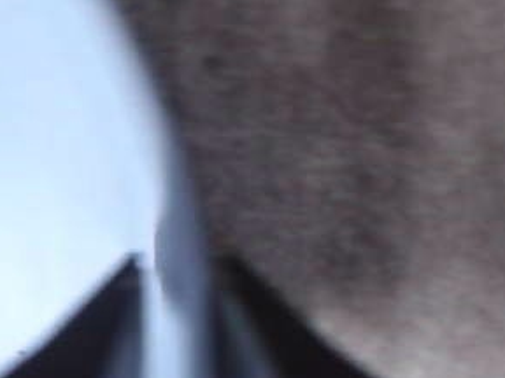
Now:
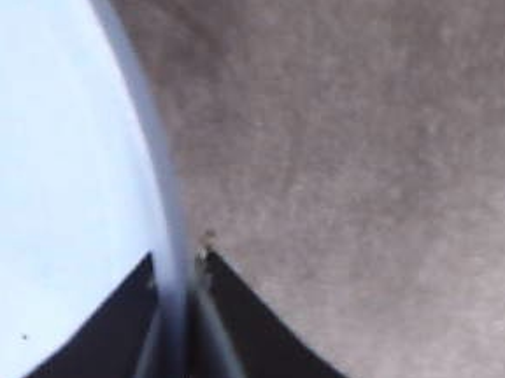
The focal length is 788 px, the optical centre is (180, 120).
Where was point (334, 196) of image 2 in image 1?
hidden
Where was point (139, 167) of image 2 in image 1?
moved
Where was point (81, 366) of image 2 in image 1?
on the gripper
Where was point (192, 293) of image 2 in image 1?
on the gripper
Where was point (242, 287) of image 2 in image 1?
on the gripper
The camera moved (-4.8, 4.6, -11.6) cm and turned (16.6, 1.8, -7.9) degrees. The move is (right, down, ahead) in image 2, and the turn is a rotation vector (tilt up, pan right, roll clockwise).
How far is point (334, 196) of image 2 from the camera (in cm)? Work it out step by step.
Same point in image 1: hidden, so can't triangulate
Depth ≈ 24.4 cm
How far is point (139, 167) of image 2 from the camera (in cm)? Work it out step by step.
Same point in image 1: it moved, so can't triangulate
Depth ≈ 11.4 cm
